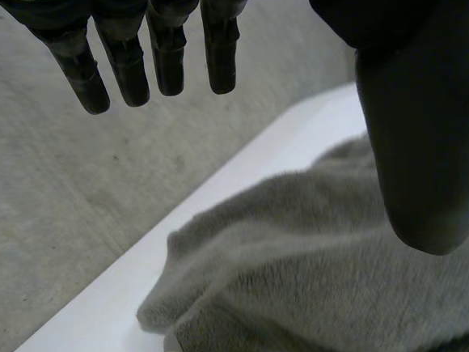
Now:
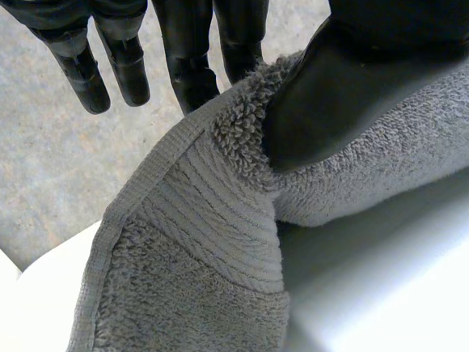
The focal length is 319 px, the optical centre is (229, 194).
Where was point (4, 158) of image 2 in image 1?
out of view
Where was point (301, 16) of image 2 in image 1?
[170, 108]
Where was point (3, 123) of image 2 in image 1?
out of view
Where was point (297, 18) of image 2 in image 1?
[166, 110]
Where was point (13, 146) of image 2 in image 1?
out of view
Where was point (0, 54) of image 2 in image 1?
out of view
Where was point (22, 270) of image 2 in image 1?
out of view
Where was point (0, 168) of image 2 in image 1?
out of view
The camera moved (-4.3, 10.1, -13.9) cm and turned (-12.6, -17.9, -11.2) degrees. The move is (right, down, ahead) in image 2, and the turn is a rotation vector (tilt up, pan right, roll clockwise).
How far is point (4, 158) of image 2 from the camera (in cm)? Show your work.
Same point in image 1: out of view, so can't triangulate
Estimated depth ≈ 60.5 cm
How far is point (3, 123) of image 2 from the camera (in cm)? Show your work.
Same point in image 1: out of view, so can't triangulate
Estimated depth ≈ 59.3 cm
